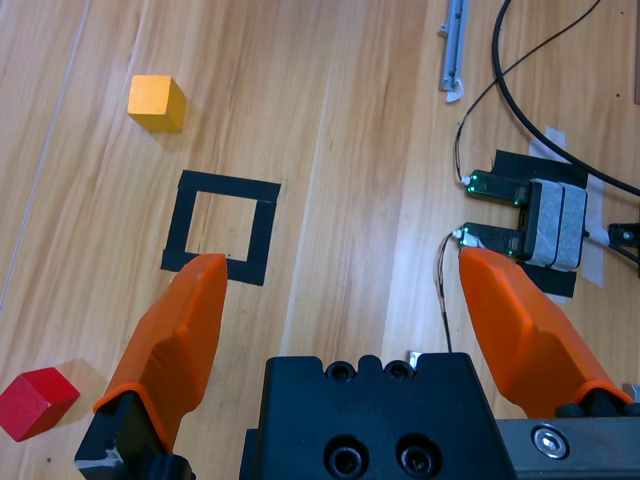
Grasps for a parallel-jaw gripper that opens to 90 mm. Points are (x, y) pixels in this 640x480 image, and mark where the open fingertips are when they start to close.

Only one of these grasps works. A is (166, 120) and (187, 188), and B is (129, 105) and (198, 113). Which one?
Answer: B

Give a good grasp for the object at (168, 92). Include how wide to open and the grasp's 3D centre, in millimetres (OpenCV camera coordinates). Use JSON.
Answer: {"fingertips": [[173, 143], [184, 79]], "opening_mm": 71, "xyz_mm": [-143, -135, 401]}

